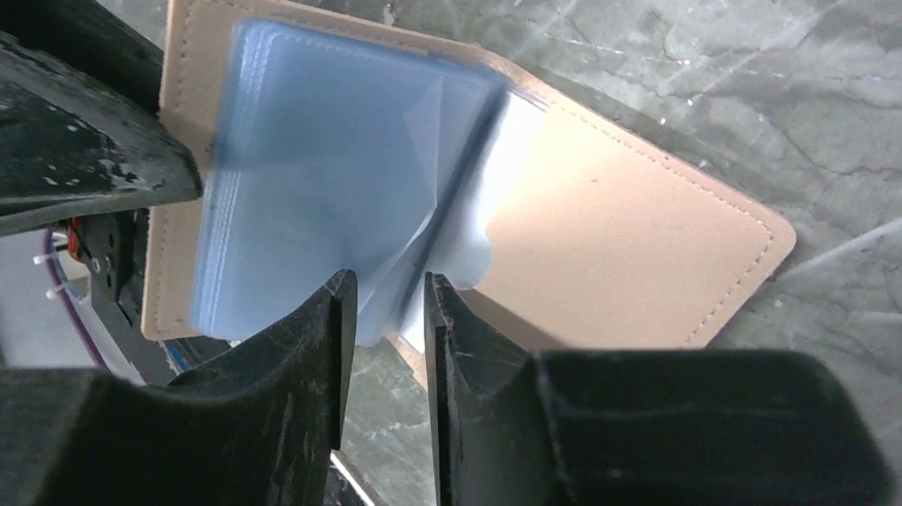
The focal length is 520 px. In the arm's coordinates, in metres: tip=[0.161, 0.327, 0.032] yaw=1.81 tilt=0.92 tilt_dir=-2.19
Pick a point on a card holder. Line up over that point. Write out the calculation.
Card holder: pixel (635, 248)
Going straight down, the gripper lands at: (402, 279)
Error right in the picture ~ 0.060 m
Error up in the picture ~ 0.017 m
Picture right, in the arm's axes = (cos(yaw), sin(yaw)) = (cos(1.81), sin(1.81)) = (-0.237, 0.972)
Picture up, in the arm's axes = (-sin(yaw), cos(yaw)) = (-0.972, -0.237)
Move = error right * picture right + error up * picture up = 0.060 * (-0.237, 0.972) + 0.017 * (-0.972, -0.237) = (-0.031, 0.054) m
Target = tip + move = (0.161, 0.327) + (-0.031, 0.054) = (0.130, 0.381) m
Length of the move = sqrt((-0.031)**2 + 0.054**2) = 0.062 m
Already lined up (within 0.02 m)? 0.062 >= 0.02, so no
